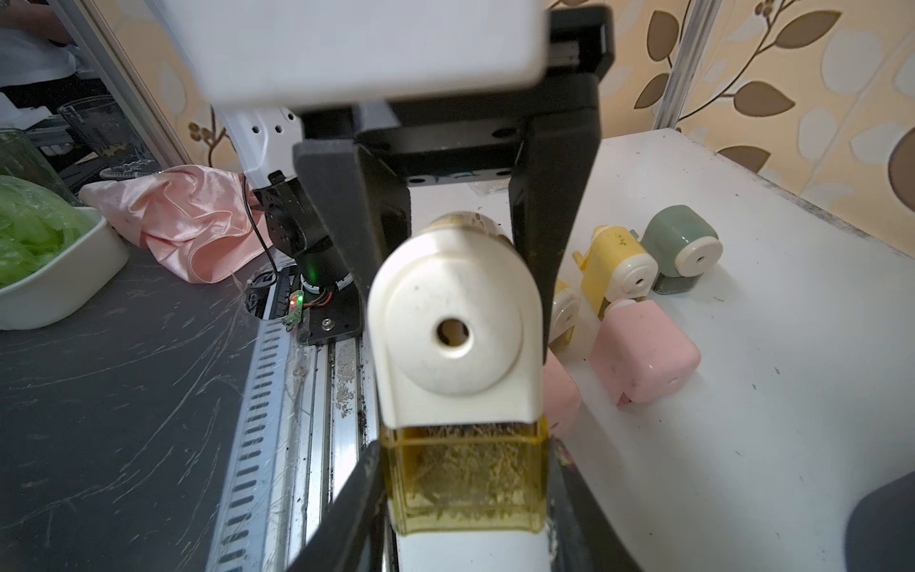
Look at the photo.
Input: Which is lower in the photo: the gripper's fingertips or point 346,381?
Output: The gripper's fingertips.
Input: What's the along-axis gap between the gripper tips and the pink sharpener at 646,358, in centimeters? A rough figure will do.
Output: 14 centimeters.
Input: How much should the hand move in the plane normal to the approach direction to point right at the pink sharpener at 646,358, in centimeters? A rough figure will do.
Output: Right 14 centimeters, down 8 centimeters.
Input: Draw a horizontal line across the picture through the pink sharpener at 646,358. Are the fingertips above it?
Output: No.
